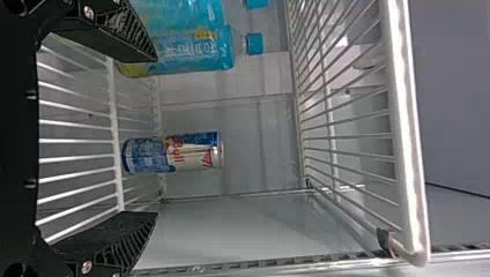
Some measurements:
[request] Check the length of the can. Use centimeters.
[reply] 13.3
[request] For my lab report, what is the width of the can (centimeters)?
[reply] 4.8
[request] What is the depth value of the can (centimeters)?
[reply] 32.9
